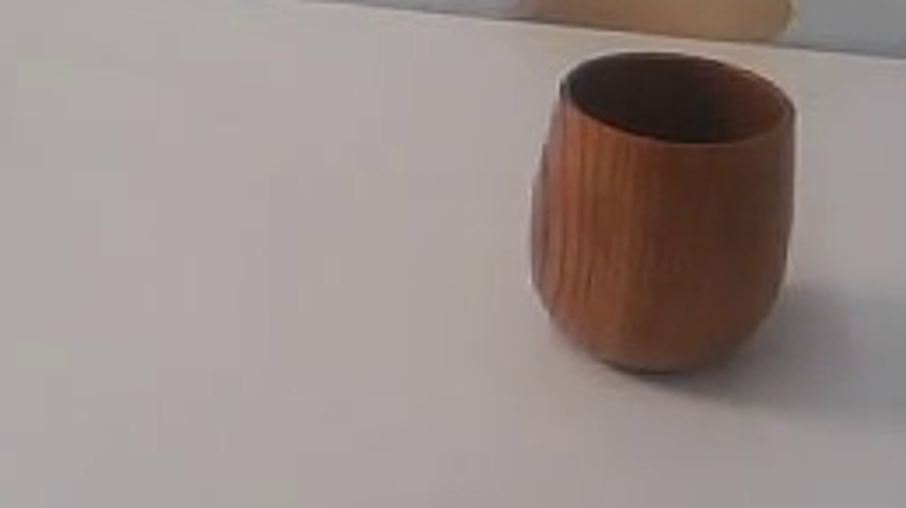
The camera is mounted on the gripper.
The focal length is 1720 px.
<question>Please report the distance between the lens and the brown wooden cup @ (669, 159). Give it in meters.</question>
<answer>0.46 m.</answer>
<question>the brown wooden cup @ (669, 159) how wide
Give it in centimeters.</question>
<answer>7 cm.</answer>
